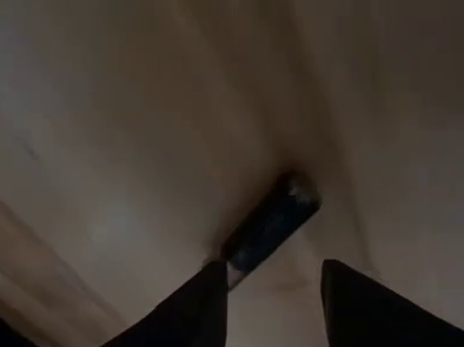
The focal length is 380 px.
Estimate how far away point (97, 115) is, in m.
0.10
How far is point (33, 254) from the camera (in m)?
0.14
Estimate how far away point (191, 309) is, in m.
0.07
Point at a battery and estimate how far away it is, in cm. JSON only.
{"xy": [269, 227], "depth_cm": 11.0}
